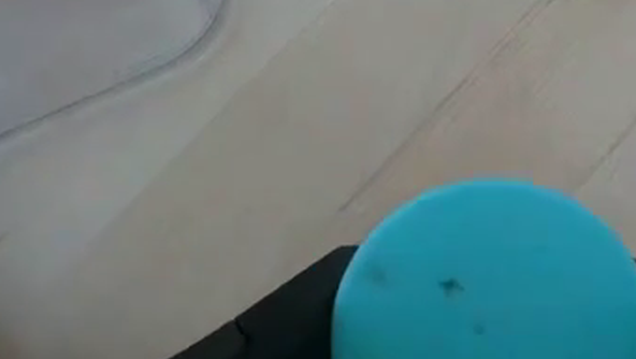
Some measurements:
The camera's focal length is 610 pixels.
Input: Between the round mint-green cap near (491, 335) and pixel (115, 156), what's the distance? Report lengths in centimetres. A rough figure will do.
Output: 15 cm.
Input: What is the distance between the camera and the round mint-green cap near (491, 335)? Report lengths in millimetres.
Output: 74 mm.
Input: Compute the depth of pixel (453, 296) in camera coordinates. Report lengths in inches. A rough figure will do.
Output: 3 in.
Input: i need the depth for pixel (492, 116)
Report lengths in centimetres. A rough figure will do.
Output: 18 cm.
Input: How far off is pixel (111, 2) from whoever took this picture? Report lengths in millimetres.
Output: 198 mm.
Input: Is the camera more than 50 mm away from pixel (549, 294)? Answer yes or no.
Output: Yes.
